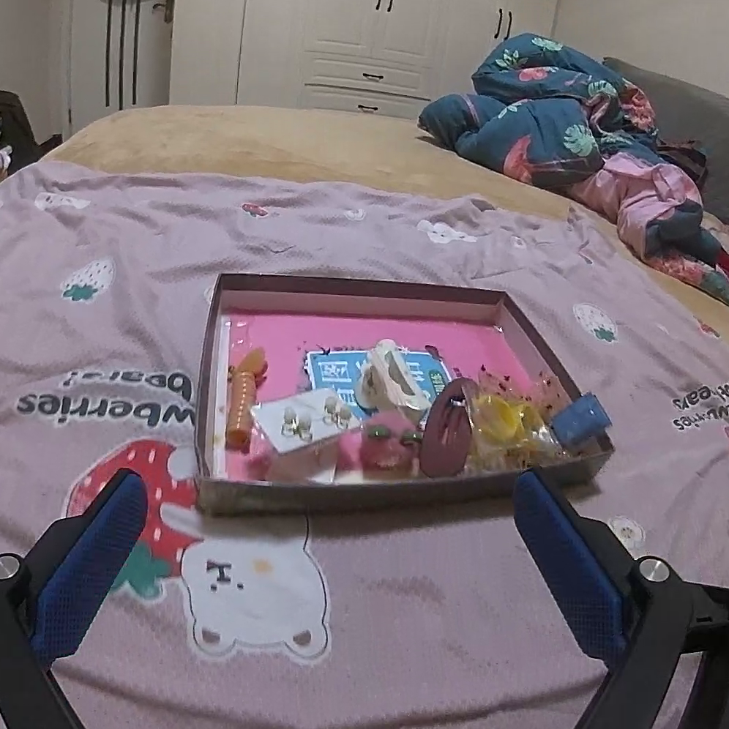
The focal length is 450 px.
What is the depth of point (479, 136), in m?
1.177
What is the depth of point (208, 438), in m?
0.284
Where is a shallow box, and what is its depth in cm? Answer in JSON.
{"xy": [365, 495], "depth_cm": 25.5}
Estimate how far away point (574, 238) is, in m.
0.751
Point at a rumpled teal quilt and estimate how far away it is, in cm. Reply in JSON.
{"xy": [547, 103], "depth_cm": 108.6}
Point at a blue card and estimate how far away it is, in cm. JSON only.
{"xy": [335, 370], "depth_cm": 37.5}
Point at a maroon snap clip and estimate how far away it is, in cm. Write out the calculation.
Position in the image: (449, 434)
Edge pixels: (425, 423), (472, 433)
Size in the image = √((472 − 425)² + (433 − 423)²) = 48 px
True size ≈ 3.3 cm
Distance = focal length × true size ÷ size in the image = 450 × 3.3 ÷ 48 = 30.9 cm
